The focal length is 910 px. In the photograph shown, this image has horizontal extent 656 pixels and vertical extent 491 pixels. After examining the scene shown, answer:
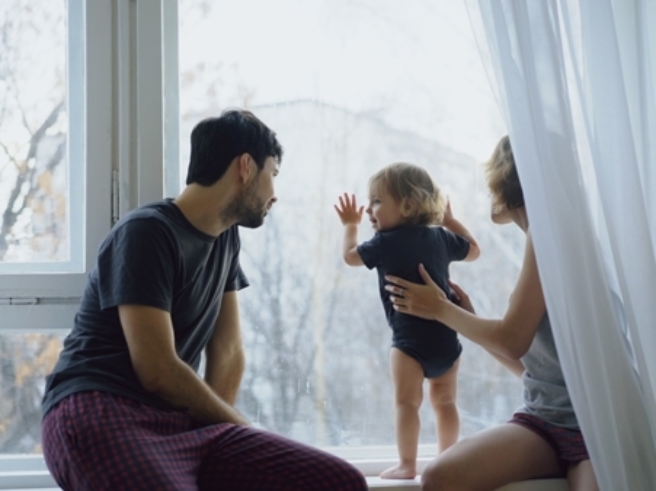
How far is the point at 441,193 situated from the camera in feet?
7.23

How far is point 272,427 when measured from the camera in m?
2.23

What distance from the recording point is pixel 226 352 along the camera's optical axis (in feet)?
6.80

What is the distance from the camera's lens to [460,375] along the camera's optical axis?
228 centimetres

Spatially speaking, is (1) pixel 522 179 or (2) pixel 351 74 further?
(2) pixel 351 74

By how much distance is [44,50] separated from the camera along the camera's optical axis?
214cm

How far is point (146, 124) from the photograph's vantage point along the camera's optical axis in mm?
2137

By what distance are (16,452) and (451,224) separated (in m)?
1.17

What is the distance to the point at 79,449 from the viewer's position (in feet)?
5.56

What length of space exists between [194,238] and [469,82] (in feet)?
2.66

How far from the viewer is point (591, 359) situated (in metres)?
1.81

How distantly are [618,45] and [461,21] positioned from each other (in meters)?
0.47

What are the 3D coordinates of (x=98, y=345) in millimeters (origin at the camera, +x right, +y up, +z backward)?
(-469, -204, -1857)

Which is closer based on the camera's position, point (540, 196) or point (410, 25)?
point (540, 196)

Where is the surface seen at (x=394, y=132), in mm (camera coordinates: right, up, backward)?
(165, 278, -2235)

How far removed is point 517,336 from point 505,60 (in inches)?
23.0

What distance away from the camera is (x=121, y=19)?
2.15 meters

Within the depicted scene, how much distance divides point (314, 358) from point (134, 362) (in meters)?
0.56

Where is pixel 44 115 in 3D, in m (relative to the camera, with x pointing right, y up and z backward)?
(-0.67, 0.31, -2.15)

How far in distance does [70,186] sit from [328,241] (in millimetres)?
627

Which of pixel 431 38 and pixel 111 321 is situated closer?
pixel 111 321
